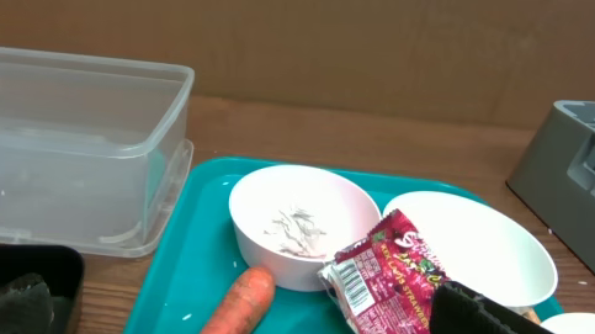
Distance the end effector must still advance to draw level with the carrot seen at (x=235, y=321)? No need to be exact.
about 11 cm
